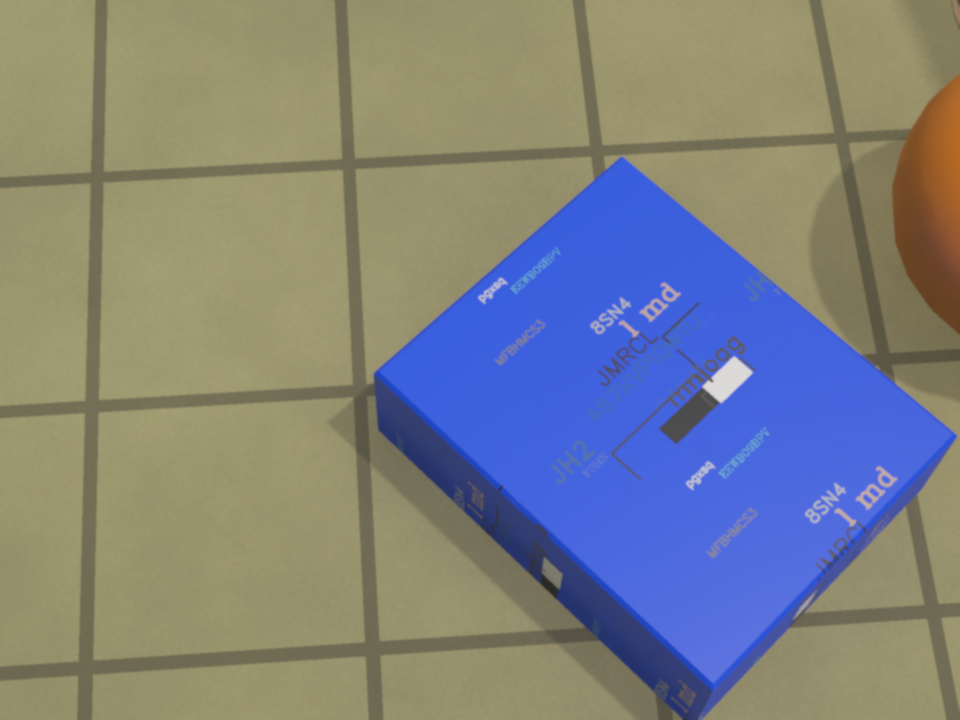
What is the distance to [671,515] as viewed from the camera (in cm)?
31.8

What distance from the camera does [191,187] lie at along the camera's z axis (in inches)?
14.93

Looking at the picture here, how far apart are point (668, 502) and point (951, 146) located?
8.6cm

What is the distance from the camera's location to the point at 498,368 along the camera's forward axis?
0.33 metres

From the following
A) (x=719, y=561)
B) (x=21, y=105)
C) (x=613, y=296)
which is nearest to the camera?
(x=719, y=561)

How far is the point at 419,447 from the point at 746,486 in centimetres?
6.4

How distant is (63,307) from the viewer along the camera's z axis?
366 mm

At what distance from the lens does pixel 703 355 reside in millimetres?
332

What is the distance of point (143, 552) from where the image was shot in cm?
34.3

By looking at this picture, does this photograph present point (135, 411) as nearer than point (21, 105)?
Yes

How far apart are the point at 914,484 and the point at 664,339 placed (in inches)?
2.13

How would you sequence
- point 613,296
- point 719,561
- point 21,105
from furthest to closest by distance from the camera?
point 21,105 > point 613,296 > point 719,561

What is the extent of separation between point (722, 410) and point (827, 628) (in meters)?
0.05

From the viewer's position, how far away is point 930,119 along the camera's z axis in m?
0.34

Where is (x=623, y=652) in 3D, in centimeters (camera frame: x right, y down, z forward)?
(2.7, 5.5, 33.0)

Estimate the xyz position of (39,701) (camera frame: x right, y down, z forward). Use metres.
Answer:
(-0.083, 0.064, 0.330)

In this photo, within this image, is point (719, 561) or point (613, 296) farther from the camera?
point (613, 296)

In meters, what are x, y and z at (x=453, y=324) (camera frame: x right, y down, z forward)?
(-0.005, -0.007, 0.334)

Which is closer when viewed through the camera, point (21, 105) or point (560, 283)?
point (560, 283)

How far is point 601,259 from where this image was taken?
0.34m

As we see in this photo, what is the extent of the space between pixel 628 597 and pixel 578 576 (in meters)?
0.01

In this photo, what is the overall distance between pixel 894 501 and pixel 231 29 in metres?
0.18

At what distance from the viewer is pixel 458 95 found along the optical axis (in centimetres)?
39.1
